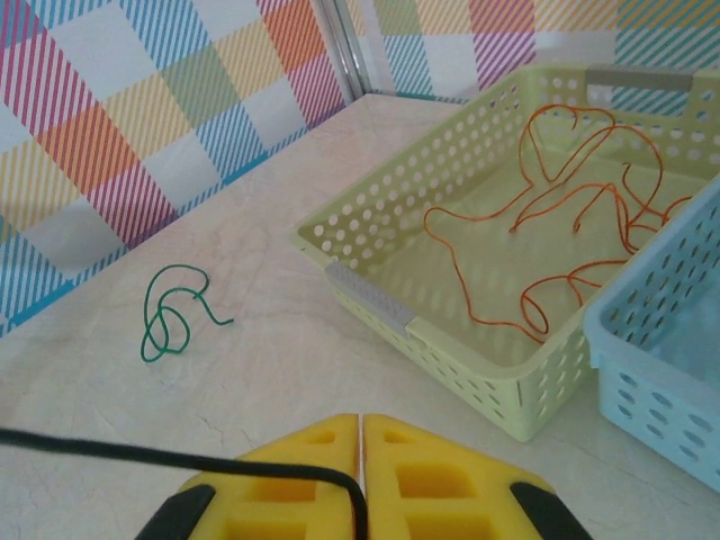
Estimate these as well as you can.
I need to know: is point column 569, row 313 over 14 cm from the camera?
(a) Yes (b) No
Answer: (a) Yes
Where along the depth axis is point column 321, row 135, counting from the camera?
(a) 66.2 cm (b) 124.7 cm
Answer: (a) 66.2 cm
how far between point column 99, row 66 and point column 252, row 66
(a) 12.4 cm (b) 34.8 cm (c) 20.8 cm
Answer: (c) 20.8 cm
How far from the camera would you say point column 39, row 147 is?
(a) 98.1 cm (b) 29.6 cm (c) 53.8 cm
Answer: (c) 53.8 cm
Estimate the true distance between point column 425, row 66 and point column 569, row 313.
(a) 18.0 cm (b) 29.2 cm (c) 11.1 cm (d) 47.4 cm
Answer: (d) 47.4 cm
